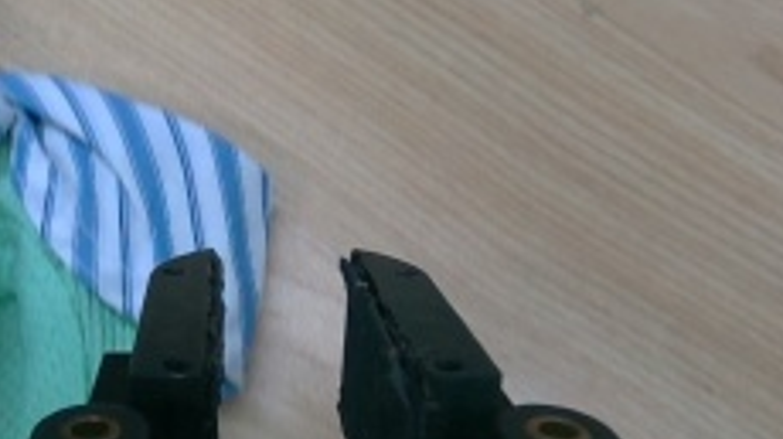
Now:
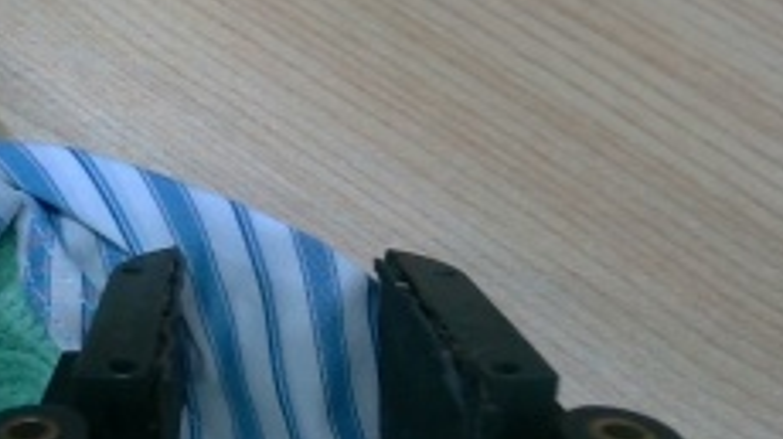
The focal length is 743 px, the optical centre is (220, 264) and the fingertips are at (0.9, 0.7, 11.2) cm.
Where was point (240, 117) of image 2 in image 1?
[180, 70]
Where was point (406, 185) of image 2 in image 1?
[298, 120]
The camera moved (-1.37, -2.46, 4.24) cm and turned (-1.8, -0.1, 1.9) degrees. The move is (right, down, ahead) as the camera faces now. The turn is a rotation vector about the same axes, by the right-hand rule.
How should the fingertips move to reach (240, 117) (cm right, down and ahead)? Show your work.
Same point in image 1: (180, 70)
Lens distortion: small
With the camera's turn undone = (180, 70) rotated by (1.8, 0.1, -1.9) degrees = (174, 46)
Parallax in y = 46 - 117 = -71 px
Pixels from centre = 46 - 264 = -218 px
Depth = (focal length × move down - pixels from centre × move ahead) / parallax = (743 × (-2.46) - (-218) × 4.24) / (-71) = (-1827.78 - (-924.32)) / (-71) = -903.46 / (-71) = 12.7 cm
Right of the camera = (x - centre x) × depth / focal length = (240 - 220) × 12.7 / 743 = 0.3 cm
Down from the camera = (y - centre y) × depth / focal length = (117 - 264) × 12.7 / 743 = -2.5 cm
Offset = (right, down, depth) - fingertips = (0.3, -2.5, 12.7) - (0.9, 0.7, 11.2) = (-0.6, -3.2, 1.5) cm
Would the fingertips close on that exact spot? no
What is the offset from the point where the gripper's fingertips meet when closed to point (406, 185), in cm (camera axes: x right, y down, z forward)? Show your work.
Same point in image 1: (298, 120)
Lens distortion: small
With the camera's turn undone = (298, 120) rotated by (1.8, 0.1, -1.9) degrees = (295, 93)
Parallax in x = 295 - 406 = -111 px
Pixels from centre = 295 - 220 = 75 px
Depth = (focal length × move right - pixels from centre × move ahead) / parallax = (743 × (-1.37) - 75 × 4.24) / (-111) = (-1017.91 - 318) / (-111) = -1335.91 / (-111) = 12.0 cm
Right of the camera = (x - centre x) × depth / focal length = (406 - 220) × 12.0 / 743 = 3.0 cm
Down from the camera = (y - centre y) × depth / focal length = (185 - 264) × 12.0 / 743 = -1.3 cm
Offset = (right, down, depth) - fingertips = (3.0, -1.3, 12.0) - (0.9, 0.7, 11.2) = (2.1, -2.0, 0.8) cm
Would the fingertips close on that exact spot? maybe
